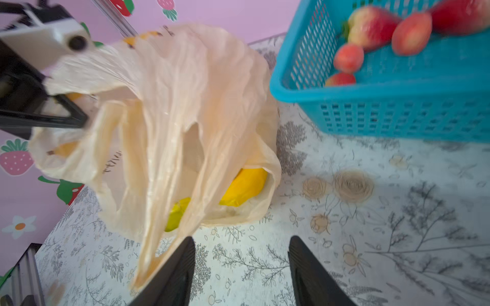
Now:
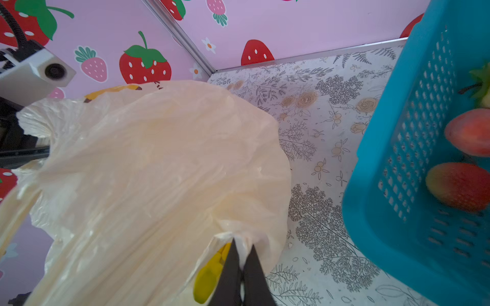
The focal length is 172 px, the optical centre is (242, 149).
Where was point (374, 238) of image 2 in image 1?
[286, 91]
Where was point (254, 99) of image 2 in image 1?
hidden
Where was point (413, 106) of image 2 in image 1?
[307, 36]
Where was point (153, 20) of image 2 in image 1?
[97, 14]
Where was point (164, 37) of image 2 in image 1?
[112, 32]
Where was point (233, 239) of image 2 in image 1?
moved
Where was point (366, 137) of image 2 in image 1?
[281, 50]
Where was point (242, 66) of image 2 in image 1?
hidden
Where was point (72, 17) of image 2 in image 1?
out of view
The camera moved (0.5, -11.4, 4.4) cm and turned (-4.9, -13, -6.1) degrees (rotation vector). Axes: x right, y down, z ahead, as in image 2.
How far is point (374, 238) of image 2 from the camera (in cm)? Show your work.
Same point in image 1: (286, 91)
Lens distortion: small, but non-square pixels can throw off triangulation
Depth by eye ~ 10.7 cm
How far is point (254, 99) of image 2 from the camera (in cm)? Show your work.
Same point in image 1: hidden, so can't triangulate
Depth by eye ~ 45.0 cm
